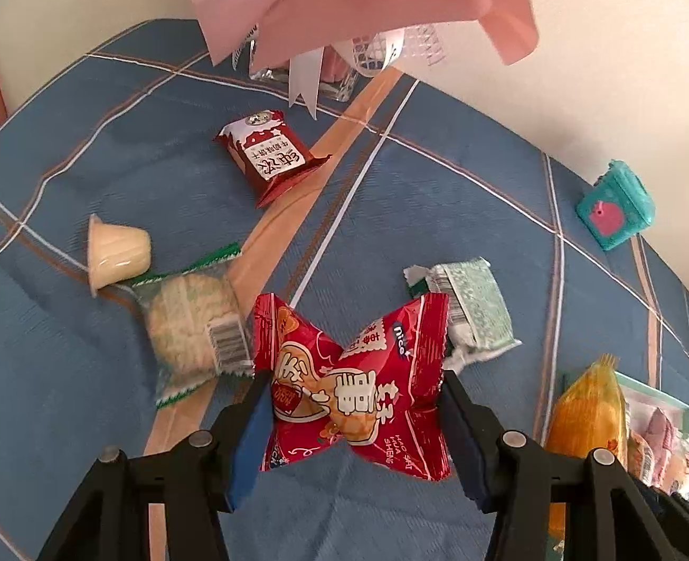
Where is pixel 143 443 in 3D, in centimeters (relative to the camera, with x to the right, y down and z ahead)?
(-10.5, 8.3, 12.8)

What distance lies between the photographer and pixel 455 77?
330 millimetres

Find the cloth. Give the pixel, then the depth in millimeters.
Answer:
(91,153), 194 millimeters

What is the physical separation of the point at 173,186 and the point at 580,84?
447 millimetres

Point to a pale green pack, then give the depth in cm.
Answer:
[471,311], 18.2 cm

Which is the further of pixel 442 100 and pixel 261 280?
pixel 442 100

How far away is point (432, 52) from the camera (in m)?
0.186

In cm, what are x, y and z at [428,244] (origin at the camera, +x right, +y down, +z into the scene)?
(6.0, -2.6, 22.5)

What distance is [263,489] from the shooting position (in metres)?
0.136

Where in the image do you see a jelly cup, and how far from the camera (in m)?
(115, 256), 0.145 m

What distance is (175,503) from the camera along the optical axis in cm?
4.9

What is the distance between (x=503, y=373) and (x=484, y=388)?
2.1 cm

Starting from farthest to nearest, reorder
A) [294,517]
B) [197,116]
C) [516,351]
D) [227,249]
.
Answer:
1. [197,116]
2. [516,351]
3. [227,249]
4. [294,517]

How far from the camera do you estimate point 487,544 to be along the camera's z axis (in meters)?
0.141

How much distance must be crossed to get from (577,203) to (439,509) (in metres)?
0.373

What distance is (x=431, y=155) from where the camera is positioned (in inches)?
10.68

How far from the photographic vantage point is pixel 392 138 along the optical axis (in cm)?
27.1

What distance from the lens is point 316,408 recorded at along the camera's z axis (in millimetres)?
100

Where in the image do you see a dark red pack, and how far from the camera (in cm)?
(267,155), 19.9 cm

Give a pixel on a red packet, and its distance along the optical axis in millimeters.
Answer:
(352, 384), 98 millimeters

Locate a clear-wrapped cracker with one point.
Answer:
(192, 331)

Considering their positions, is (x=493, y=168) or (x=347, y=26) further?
(x=493, y=168)

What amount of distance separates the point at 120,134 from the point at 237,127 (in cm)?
11.8
